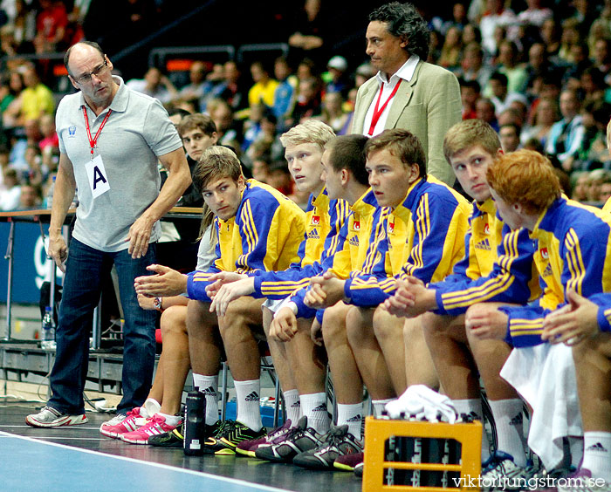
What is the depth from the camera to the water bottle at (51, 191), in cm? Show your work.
Opposite edges: (52, 175), (48, 208)
Real size across the view: about 24.0 cm
Size in pixels = sqrt((52 - 48)^2 + (208 - 175)^2) = 33 px
Focal length: about 1990 px
Depth = focal length * real size / size in pixels = 1990 * 24.0 / 33 = 1447.3 cm
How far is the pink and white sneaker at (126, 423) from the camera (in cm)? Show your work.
Opposite edges: (100, 433), (146, 410)
Real size across the view: about 24.7 cm
Size in pixels = sqrt((146 - 100)^2 + (433 - 410)^2) = 51 px
Depth = focal length * real size / size in pixels = 1990 * 24.7 / 51 = 963.8 cm
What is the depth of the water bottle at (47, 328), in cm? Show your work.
Opposite edges: (48, 306), (48, 350)
Real size across the view: about 30.4 cm
Size in pixels = 350 - 306 = 44 px
Depth = focal length * real size / size in pixels = 1990 * 30.4 / 44 = 1374.9 cm
